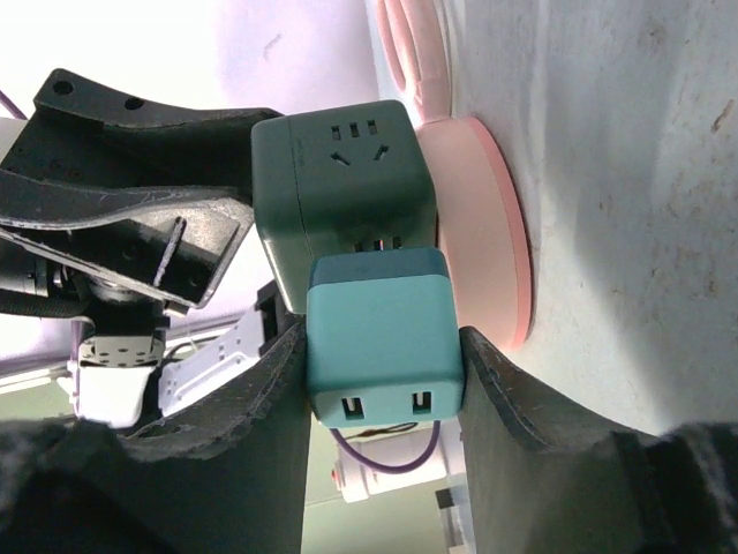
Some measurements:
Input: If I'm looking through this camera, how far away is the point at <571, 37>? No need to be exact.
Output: It's about 4 inches away.
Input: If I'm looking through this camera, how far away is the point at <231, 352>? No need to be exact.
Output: It's about 19 inches away.
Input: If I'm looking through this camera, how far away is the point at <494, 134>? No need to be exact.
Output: It's about 7 inches away.
